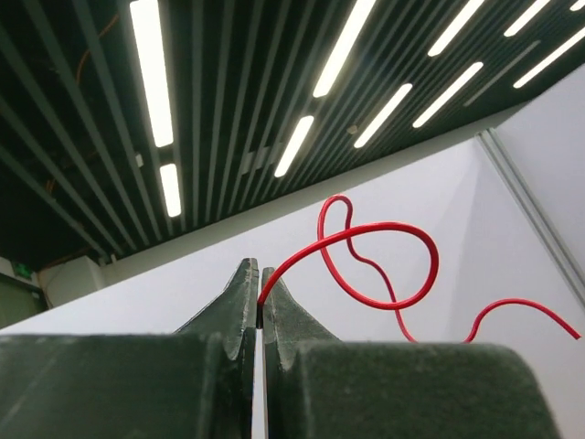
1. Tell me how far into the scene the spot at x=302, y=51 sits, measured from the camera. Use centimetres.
About 247.9 centimetres.
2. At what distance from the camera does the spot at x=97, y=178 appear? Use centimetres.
About 262.4 centimetres.
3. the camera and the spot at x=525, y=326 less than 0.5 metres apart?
No.
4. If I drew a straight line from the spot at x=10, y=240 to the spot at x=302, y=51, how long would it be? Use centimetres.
About 255.6 centimetres.
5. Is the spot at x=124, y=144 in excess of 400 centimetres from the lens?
No.
